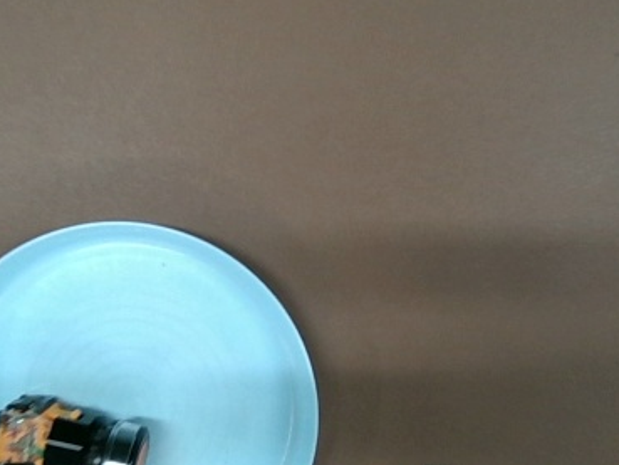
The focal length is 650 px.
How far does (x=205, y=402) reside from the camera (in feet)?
1.037

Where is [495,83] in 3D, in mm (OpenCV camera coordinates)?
(90, -72, 323)

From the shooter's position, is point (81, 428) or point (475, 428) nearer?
point (81, 428)

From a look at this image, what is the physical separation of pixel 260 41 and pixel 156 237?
106mm

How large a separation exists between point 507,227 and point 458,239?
0.025m

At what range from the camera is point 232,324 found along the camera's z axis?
12.33 inches

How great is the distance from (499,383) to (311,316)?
101 mm

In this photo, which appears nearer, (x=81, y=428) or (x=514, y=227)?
(x=81, y=428)

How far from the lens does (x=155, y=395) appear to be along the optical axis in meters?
0.315

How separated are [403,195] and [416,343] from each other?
7.4cm

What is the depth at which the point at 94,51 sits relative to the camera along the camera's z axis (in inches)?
12.16

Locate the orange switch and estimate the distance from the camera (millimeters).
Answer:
[72,455], 285 millimeters

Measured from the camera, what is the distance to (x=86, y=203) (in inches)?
12.29

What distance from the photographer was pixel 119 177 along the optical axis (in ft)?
1.026

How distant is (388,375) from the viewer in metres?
0.326

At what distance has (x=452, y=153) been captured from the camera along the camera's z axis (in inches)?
12.73

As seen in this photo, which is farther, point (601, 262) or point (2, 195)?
point (601, 262)

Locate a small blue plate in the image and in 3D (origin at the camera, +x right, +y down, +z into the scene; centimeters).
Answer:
[165, 331], at (-7.1, 4.8, 31.3)

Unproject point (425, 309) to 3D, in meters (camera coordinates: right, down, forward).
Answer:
(0.057, 0.039, 0.326)
